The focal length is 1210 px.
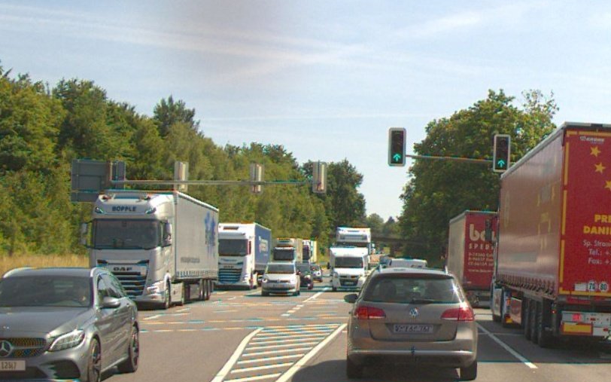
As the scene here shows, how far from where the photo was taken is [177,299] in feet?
147

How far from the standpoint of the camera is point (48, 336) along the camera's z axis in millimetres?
15046

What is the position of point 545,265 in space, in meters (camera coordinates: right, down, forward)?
(4.64, 1.36, 23.18)

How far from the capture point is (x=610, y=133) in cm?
2073

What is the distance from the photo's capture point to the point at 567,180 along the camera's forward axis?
20400 mm

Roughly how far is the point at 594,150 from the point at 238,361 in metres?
6.97

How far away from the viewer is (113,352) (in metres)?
16.2

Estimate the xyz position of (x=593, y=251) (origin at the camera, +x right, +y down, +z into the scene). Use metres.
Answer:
(4.98, 0.98, 20.65)

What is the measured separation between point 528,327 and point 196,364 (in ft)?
31.7

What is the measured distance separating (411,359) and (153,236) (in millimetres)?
28071

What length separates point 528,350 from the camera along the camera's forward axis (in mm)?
22277

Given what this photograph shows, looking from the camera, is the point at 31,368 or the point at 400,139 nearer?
the point at 31,368

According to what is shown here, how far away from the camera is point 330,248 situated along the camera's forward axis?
241 feet

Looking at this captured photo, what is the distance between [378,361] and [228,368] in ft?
12.4

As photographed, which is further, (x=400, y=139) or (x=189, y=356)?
(x=400, y=139)

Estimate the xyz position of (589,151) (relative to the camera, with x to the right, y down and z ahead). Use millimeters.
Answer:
(4917, -663, 20751)

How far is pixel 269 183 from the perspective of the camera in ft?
185

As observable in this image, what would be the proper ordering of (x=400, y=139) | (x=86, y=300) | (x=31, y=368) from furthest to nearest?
(x=400, y=139)
(x=86, y=300)
(x=31, y=368)

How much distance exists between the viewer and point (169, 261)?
4298cm

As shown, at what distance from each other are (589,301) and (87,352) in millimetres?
9336

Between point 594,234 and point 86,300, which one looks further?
point 594,234

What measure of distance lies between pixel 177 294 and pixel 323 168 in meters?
13.5

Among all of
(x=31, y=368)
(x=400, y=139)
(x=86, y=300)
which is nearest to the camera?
(x=31, y=368)
